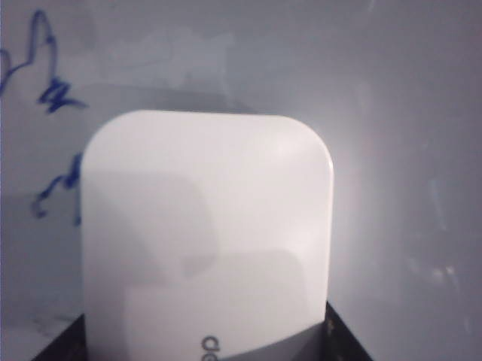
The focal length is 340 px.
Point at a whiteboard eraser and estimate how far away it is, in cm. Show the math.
Pixel: (206, 207)
Edge pixels: (82, 235), (330, 235)
Apparent span = 330 − 82 = 248 px
Real span ≈ 6.2 cm
Depth = focal length × real span ÷ apparent span = 340 × 6.2 ÷ 248 = 8.5 cm
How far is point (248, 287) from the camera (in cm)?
8.8
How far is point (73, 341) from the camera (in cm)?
8.0
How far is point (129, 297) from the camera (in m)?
0.084
